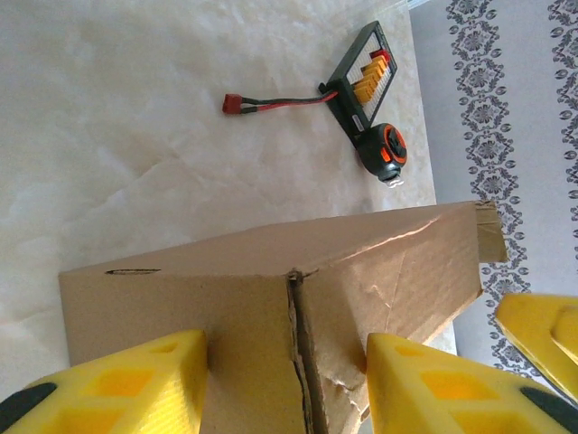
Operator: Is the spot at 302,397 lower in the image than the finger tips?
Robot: yes
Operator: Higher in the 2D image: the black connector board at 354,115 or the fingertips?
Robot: the black connector board at 354,115
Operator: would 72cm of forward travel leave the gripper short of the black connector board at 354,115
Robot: no
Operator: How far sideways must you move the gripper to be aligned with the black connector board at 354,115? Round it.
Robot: 7cm to the right
